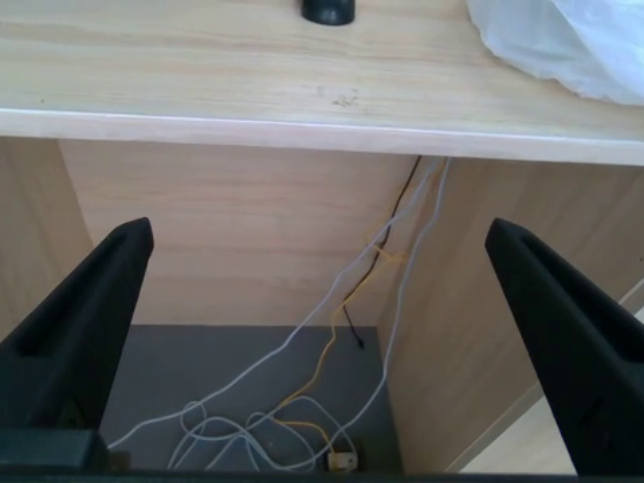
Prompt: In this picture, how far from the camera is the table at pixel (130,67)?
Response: 30.2 cm

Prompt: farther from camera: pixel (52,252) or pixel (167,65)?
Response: pixel (52,252)

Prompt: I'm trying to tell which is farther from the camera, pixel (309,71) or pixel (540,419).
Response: pixel (540,419)

